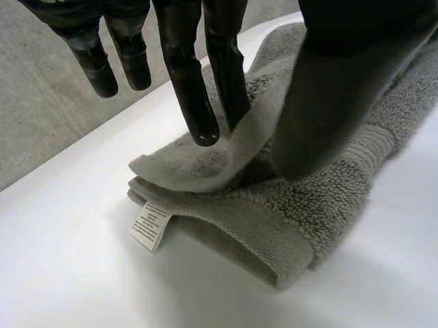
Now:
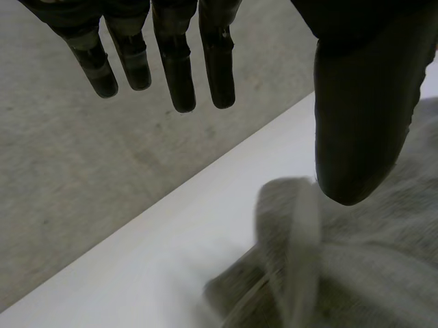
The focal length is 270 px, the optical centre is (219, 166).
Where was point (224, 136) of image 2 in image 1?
[153, 70]
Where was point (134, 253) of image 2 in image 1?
[57, 181]
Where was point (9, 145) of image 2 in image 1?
out of view
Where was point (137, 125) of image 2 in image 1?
[52, 50]
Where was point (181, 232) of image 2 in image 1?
[107, 156]
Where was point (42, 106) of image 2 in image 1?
out of view
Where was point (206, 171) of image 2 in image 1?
[135, 105]
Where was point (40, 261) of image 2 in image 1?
out of view
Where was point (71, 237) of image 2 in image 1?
out of view
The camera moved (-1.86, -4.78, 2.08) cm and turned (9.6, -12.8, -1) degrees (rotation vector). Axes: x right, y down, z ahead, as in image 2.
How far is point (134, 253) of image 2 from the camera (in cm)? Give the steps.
In image 1: (57, 181)
Lens distortion: small
Corrected for the turn = (57, 181) rotated by (-9.6, 12.8, 1) degrees = (127, 221)
Parallax in y = 221 - 253 = -32 px
Pixels from centre = 221 - 166 = 55 px
Depth = (focal length * move down - pixels from centre * move ahead) / parallax = (270 * (-4.78) - 55 * 2.08) / (-32) = (-1290.6 - 114.4) / (-32) = -1405 / (-32) = 43.9 cm
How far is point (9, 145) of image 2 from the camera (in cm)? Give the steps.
In image 1: out of view, so can't triangulate
Depth ~ 50.8 cm
